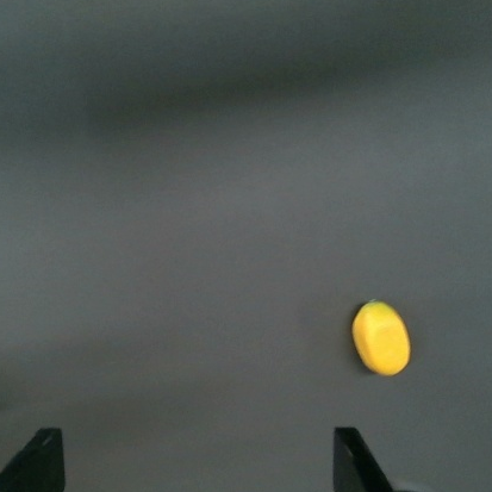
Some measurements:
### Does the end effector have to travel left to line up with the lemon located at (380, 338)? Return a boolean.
false

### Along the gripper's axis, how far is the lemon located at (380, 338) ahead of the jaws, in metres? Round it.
0.32 metres

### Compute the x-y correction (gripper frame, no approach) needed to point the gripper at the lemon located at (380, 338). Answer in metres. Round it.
right 0.17 metres and down 0.05 metres

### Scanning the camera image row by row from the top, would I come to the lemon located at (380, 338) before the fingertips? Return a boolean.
true

